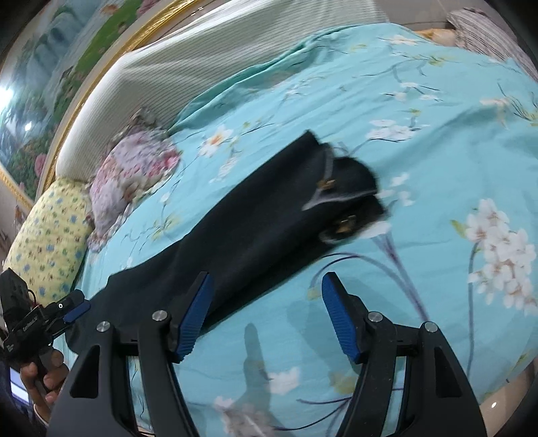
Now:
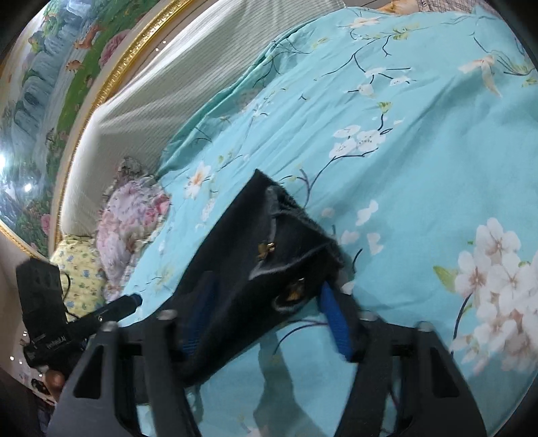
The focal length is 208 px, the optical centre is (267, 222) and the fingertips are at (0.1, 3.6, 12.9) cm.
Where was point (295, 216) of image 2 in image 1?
[358, 161]
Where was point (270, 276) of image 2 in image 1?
[330, 205]
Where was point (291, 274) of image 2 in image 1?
[346, 205]
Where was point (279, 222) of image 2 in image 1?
[338, 166]
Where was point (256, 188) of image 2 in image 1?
[305, 145]
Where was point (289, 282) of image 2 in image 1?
[338, 218]
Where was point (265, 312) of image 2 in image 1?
[311, 244]
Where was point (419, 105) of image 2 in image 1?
[445, 118]
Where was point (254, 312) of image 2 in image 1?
[301, 241]
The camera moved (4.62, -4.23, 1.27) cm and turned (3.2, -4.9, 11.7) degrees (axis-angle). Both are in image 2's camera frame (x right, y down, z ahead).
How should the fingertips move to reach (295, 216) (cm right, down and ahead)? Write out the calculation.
Same point in image 1: (358, 161)
Lens distortion: too large to triangulate
Depth ≈ 10.9 cm
Right of the camera = (x − centre x) × depth ÷ focal length = (295 − 267) × 10.9 ÷ 208 = 1.5 cm
Down from the camera = (y − centre y) × depth ÷ focal length = (216 − 222) × 10.9 ÷ 208 = -0.3 cm
From the fingertips = (right, down, depth) − fingertips = (1.5, -0.3, 10.9) − (0.1, 3.6, 12.9) = (1.4, -3.9, -2.0) cm
Between the fingers? no
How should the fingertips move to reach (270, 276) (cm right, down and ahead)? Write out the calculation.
Same point in image 1: (330, 205)
Lens distortion: small
Without the rotation = (330, 205) rotated by (-3.2, 4.9, -11.7) degrees = (346, 202)
Parallax in x = 346 − 270 = 76 px
Pixels from centre = 346 − 267 = 79 px
Depth = (focal length × move right − pixels from centre × move ahead) ÷ parallax = (208 × 4.62 − 79 × 1.27) ÷ 76 = (960.96 − 100.33) ÷ 76 = 860.63 ÷ 76 = 11.3 cm
Right of the camera = (x − centre x) × depth ÷ focal length = (270 − 267) × 11.3 ÷ 208 = 0.2 cm
Down from the camera = (y − centre y) × depth ÷ focal length = (276 − 222) × 11.3 ÷ 208 = 2.9 cm
From the fingertips = (right, down, depth) − fingertips = (0.2, 2.9, 11.3) − (0.1, 3.6, 12.9) = (0.1, -0.7, -1.6) cm
Between the fingers? maybe
